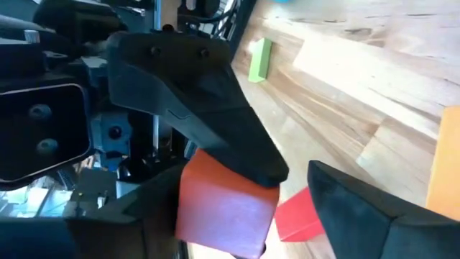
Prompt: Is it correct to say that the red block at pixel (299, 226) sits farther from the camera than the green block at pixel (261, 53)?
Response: no

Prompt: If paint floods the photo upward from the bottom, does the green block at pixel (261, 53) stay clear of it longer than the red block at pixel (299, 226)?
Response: yes

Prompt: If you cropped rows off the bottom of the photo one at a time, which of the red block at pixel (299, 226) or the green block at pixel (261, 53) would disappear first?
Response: the red block

